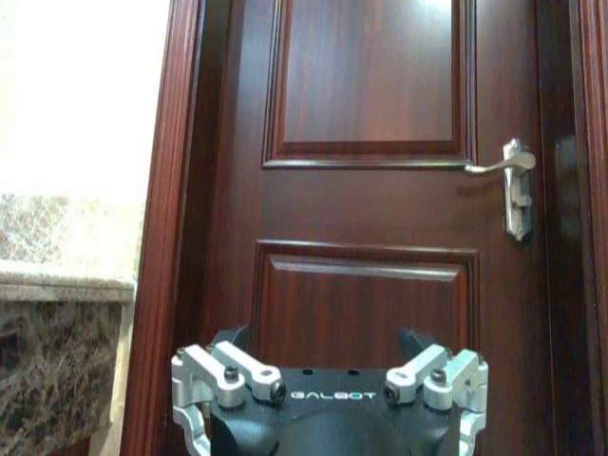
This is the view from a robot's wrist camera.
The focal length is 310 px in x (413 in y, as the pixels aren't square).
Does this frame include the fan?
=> No.
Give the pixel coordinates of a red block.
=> I'd need a view that shows the red block, and this one doesn't.
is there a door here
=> Yes.
